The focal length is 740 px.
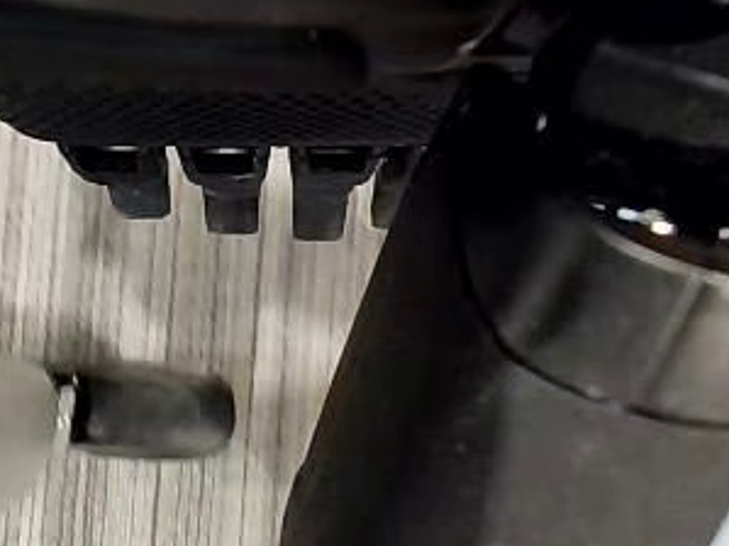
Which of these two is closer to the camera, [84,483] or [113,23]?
[113,23]

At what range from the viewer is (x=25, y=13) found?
0.202ft

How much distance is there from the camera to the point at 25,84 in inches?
3.01

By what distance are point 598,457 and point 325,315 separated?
0.503m

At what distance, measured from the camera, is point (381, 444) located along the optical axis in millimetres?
84

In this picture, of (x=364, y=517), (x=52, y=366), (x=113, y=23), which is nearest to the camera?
(x=113, y=23)

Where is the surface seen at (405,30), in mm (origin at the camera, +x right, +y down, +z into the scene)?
(3, -21, 64)

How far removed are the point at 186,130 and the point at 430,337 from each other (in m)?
0.043

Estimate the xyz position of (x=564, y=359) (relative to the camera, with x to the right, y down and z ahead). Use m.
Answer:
(0.018, 0.008, 0.070)

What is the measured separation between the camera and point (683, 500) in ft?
0.247

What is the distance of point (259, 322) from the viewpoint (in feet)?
1.835

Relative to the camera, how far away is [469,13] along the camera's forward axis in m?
0.064

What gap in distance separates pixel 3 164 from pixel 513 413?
53.2 centimetres

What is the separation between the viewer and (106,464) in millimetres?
527

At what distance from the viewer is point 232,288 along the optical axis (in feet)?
1.817

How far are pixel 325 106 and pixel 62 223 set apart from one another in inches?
19.36

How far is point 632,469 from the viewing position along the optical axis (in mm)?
74

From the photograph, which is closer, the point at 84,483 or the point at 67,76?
the point at 67,76

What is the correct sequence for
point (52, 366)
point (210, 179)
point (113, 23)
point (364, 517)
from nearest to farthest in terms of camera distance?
point (113, 23)
point (364, 517)
point (210, 179)
point (52, 366)

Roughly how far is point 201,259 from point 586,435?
498 mm

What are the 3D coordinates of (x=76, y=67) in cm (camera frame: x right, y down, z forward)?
(-2.8, -2.0, 7.0)

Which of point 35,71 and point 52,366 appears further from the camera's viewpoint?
point 52,366

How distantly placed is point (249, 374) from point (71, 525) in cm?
16.9
